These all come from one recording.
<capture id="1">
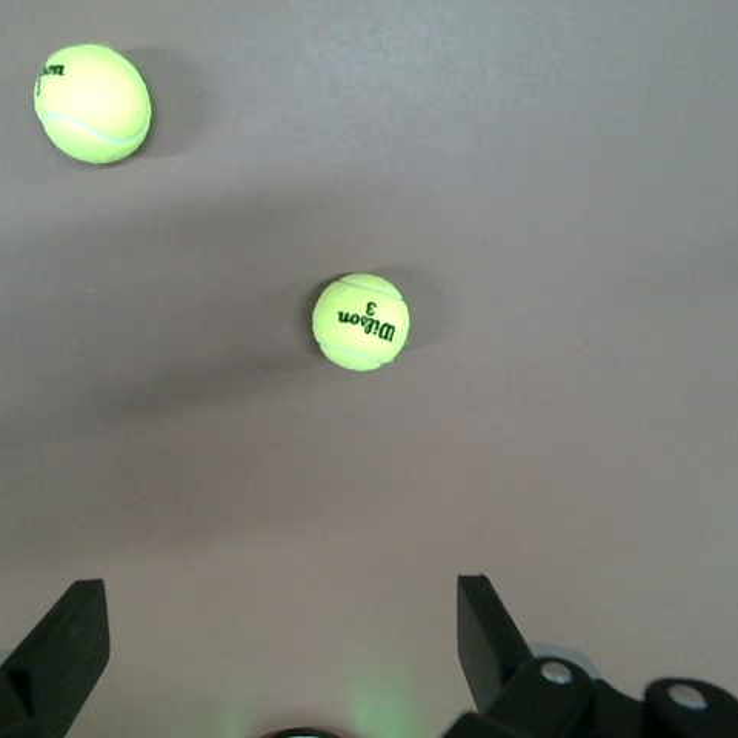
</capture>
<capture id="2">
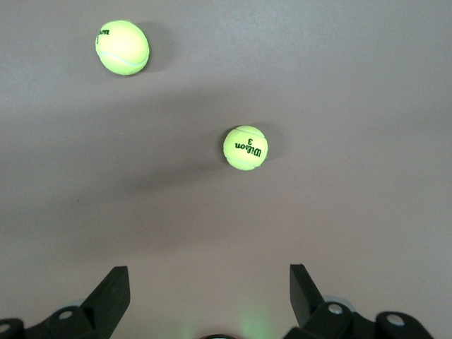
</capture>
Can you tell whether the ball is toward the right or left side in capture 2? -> left
